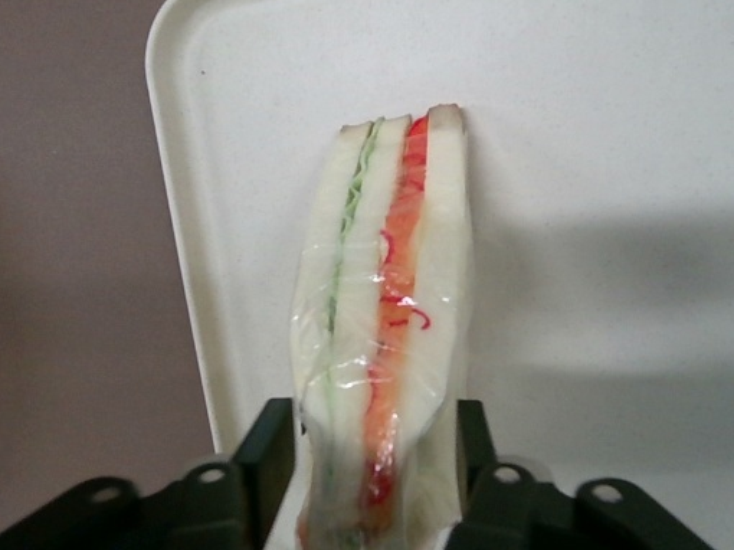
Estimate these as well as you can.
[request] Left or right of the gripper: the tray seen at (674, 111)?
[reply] Confirmed: right.
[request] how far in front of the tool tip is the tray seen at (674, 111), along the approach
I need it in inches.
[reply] 1.6 inches.
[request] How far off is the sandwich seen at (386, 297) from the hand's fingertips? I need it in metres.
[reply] Roughly 0.041 metres.
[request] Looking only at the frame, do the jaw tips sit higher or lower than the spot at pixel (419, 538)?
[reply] The jaw tips are higher in the frame.
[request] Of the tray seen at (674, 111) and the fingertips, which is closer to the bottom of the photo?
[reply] The fingertips are closer to the bottom edge than the tray seen at (674, 111).
